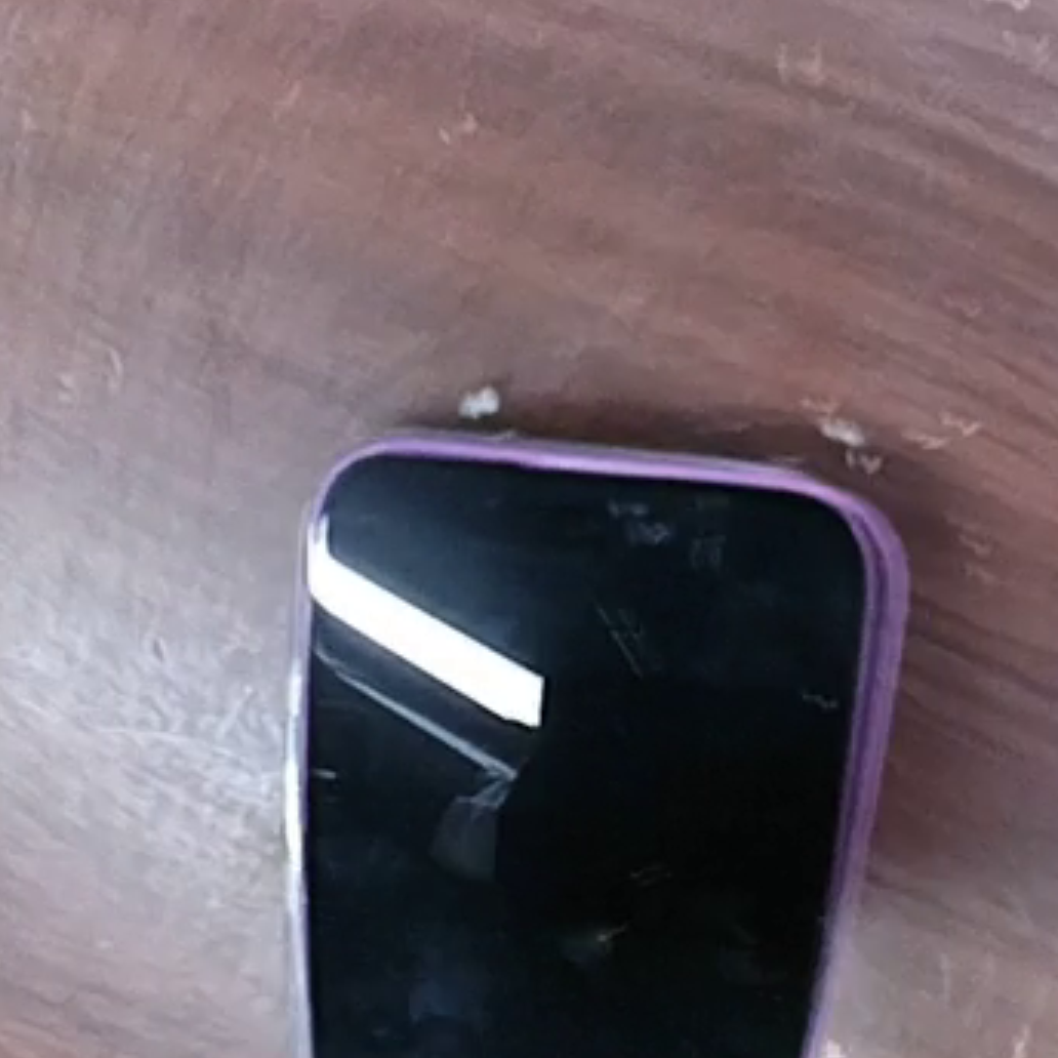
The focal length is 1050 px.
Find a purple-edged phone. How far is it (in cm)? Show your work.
Pixel: (598, 684)
Edges: (298, 881), (842, 917)
Apparent size = √((842 - 298)² + (917 - 881)²) = 545 px
Actual size ≈ 7.2 cm
Depth = focal length · actual size / apparent size = 1050 · 7.2 / 545 = 13.9 cm
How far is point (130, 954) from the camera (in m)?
0.144
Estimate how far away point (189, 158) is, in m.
0.132
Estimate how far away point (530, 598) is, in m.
0.125
